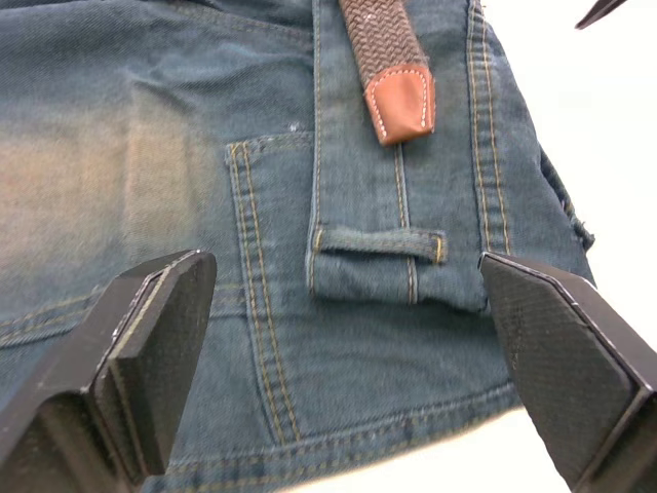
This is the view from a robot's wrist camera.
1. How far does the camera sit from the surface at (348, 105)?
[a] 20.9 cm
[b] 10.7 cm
[a]
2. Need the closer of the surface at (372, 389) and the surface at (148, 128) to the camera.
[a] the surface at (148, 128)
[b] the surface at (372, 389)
[b]
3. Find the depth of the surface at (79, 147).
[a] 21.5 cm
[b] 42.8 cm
[a]
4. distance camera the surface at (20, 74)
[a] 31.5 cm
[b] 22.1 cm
[b]
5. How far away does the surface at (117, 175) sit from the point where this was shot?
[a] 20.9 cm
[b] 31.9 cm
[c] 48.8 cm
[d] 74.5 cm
[a]
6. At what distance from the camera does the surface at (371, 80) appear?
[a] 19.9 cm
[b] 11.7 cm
[a]
